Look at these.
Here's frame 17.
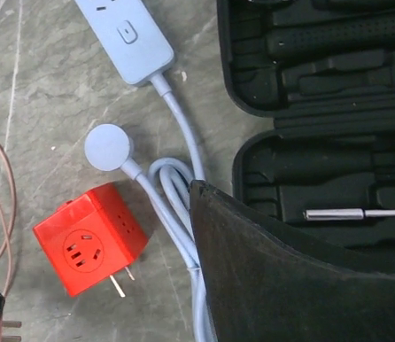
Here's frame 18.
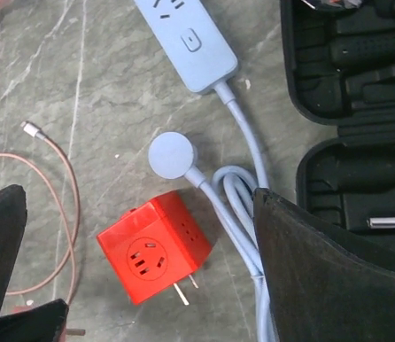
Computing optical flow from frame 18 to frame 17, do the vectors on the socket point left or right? left
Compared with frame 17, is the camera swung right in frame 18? no
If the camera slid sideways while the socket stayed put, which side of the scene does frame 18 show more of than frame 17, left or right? left
